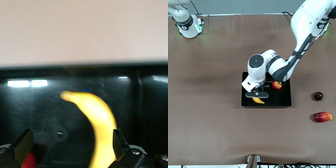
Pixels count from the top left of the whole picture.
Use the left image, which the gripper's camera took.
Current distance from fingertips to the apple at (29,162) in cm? 11.7 centimetres
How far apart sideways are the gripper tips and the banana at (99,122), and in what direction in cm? 4.0 centimetres to the right
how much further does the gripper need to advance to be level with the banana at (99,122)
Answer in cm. 5.5 centimetres
